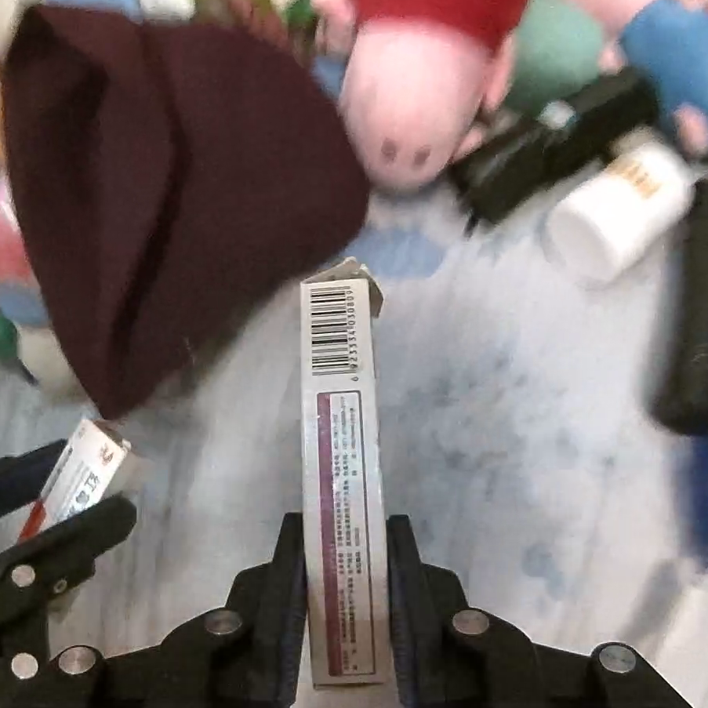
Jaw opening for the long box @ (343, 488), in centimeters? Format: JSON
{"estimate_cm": 1.7}
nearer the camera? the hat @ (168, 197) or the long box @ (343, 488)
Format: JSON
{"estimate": "long box"}
